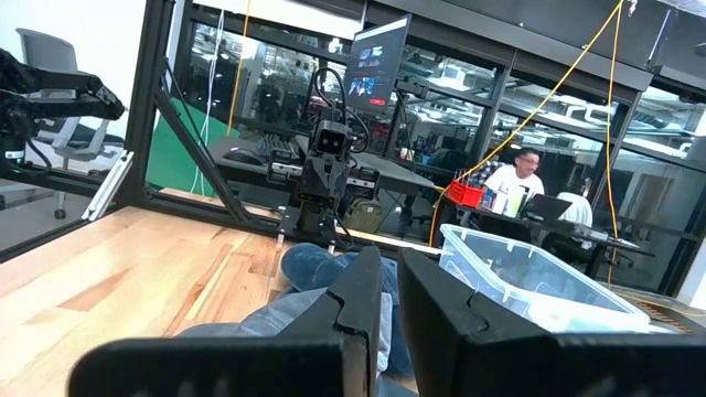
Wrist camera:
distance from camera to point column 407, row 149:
158.5 in
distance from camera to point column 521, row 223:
95.2 in
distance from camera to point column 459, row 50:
141.1 in
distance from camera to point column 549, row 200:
102.4 in
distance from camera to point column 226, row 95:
140.6 in
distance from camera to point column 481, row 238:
23.8 in
